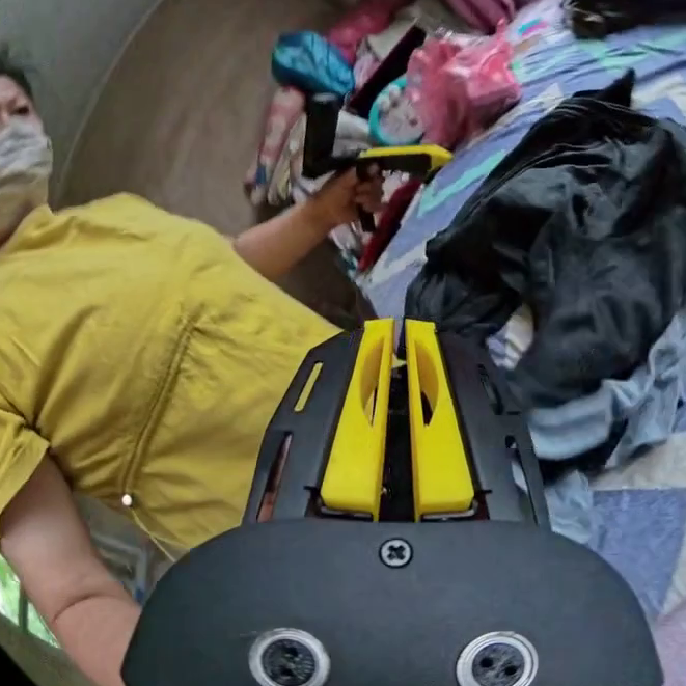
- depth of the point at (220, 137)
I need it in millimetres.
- Approximately 1738 mm.
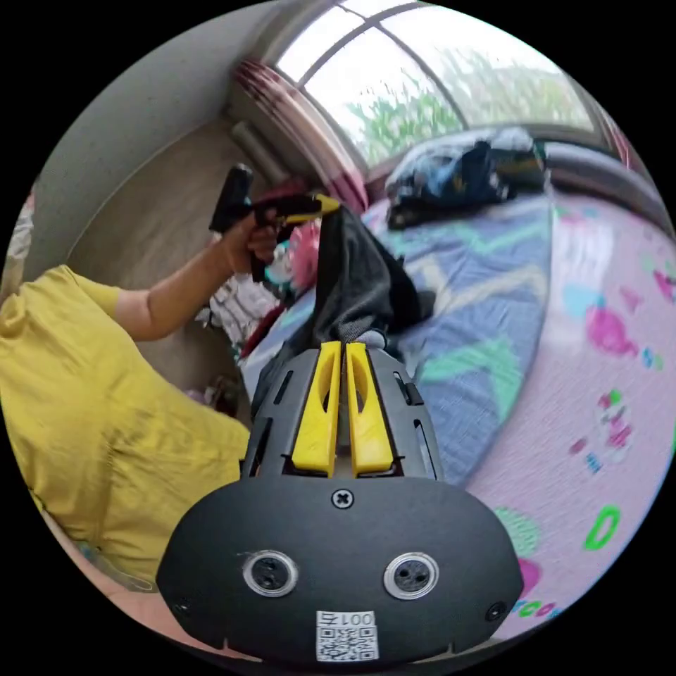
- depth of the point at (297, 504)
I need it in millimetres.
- Approximately 43 mm.
